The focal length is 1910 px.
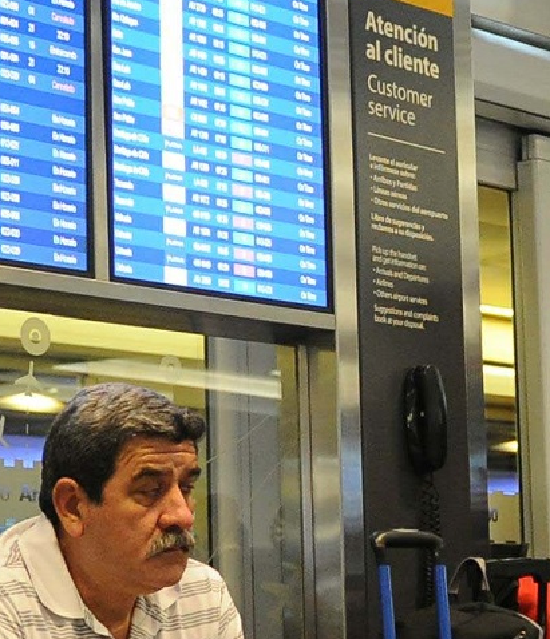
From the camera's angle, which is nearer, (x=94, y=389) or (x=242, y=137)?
(x=94, y=389)

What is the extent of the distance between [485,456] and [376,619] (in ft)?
1.61

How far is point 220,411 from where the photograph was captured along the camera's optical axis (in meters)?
3.51

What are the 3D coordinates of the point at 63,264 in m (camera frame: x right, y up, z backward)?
(-0.33, 0.09, -2.99)

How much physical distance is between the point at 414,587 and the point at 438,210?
748 mm

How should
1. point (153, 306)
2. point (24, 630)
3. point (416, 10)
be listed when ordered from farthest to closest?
point (416, 10), point (153, 306), point (24, 630)

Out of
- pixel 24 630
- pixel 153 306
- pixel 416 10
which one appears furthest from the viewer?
pixel 416 10

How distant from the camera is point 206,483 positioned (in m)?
3.44

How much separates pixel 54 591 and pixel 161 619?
220 mm

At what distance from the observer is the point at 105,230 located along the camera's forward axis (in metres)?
3.06

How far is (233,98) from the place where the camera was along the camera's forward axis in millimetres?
3361

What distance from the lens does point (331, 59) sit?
357 centimetres

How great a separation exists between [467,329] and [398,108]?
0.46 metres

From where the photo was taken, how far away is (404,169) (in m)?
3.70

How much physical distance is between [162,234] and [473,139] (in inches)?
36.0

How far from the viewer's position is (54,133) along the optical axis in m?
3.02

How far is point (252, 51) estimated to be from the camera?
342cm

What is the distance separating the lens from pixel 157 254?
124 inches

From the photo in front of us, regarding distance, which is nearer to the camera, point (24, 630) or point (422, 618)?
point (24, 630)

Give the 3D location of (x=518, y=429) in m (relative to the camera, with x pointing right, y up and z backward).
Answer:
(0.66, -0.30, -5.21)

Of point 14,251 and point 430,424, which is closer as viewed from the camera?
point 14,251

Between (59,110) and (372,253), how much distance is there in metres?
0.80

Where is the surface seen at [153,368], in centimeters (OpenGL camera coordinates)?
(-22, -9, -338)
